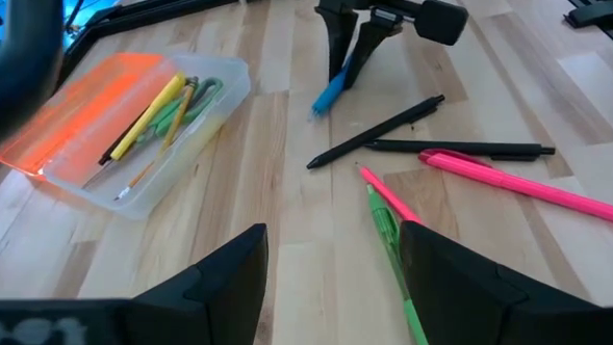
- what is distance of the spot at pixel x=327, y=324 to the camera
Roughly is fine.
- roughly 22 cm
- Need to know the nearer one: the spot at pixel x=510, y=95 or the spot at pixel x=246, y=127.
- the spot at pixel x=510, y=95
- How far away does the spot at pixel x=240, y=177 sit from the point where this was shot? Roughly is fine.
- roughly 32 cm
- The spot at pixel x=214, y=63 or the spot at pixel x=224, y=179: which one is nearer the camera?
- the spot at pixel x=224, y=179
- Guess how far the spot at pixel x=220, y=149 is from the lens. Roughly is fine.
- roughly 35 cm
